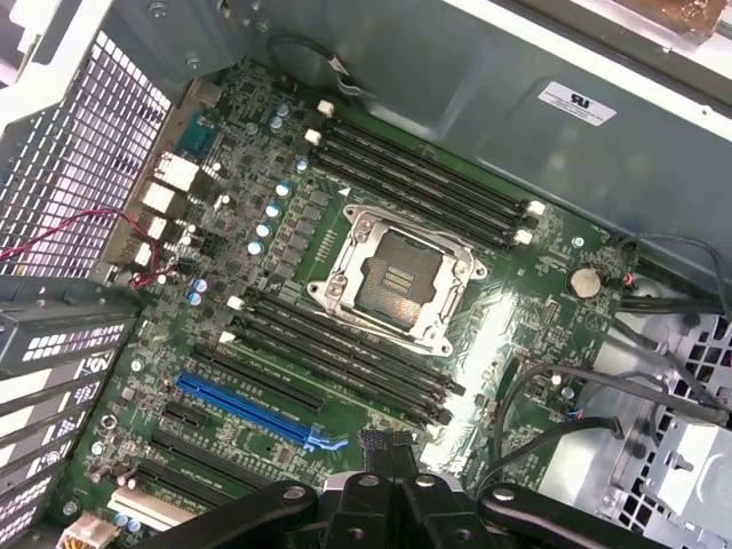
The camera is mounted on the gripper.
Input: Distance of the point at [504, 333] relative to the point at [553, 264]? (Unit: millimetres) Leave out the unit.
Output: 57
Input: Is the processor socket less than 100 millimeters away from where the picture was taken? (yes/no)
Output: No
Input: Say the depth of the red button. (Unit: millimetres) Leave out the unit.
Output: Not found
